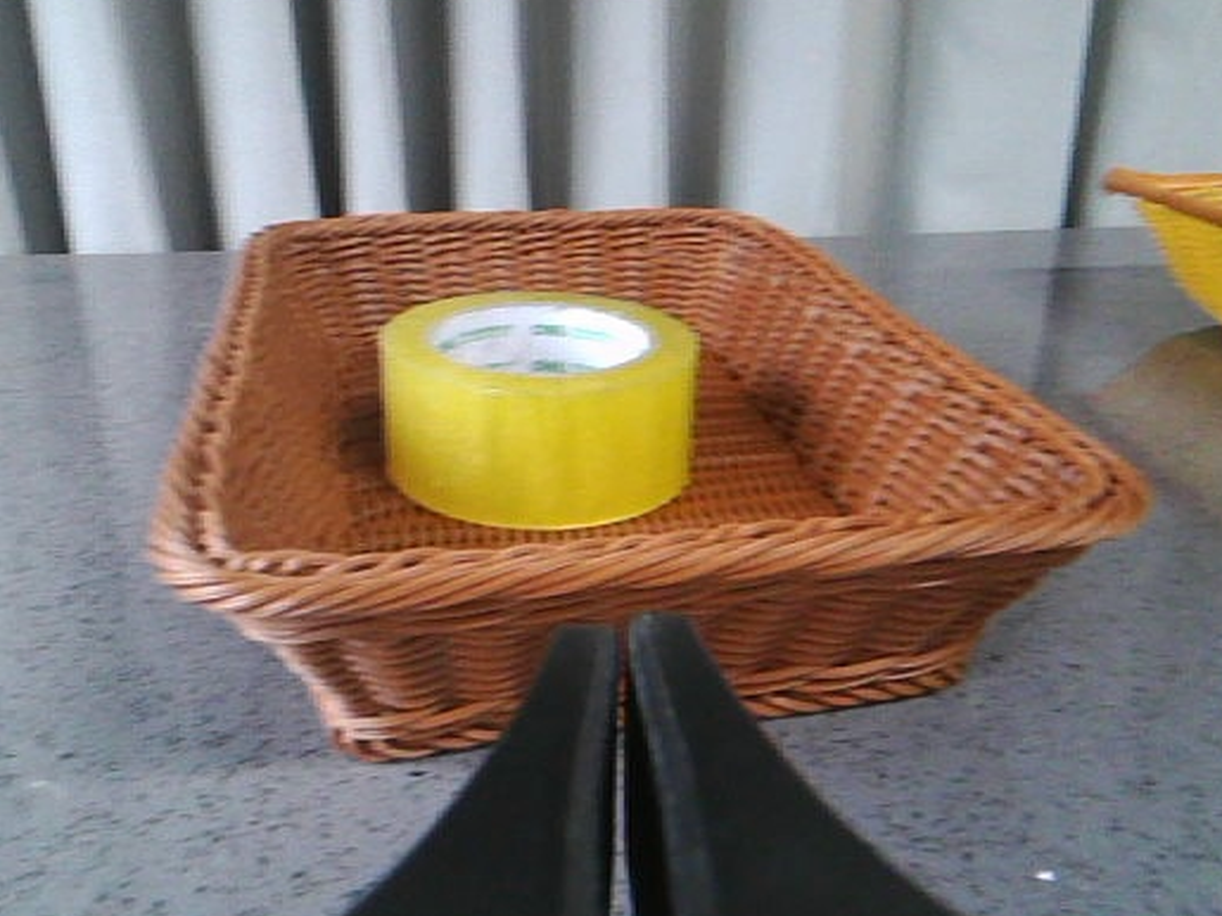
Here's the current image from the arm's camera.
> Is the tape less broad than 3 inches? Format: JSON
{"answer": false}
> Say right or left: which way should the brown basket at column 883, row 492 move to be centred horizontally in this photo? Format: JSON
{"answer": "left"}
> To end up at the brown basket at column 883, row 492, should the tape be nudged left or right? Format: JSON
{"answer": "right"}
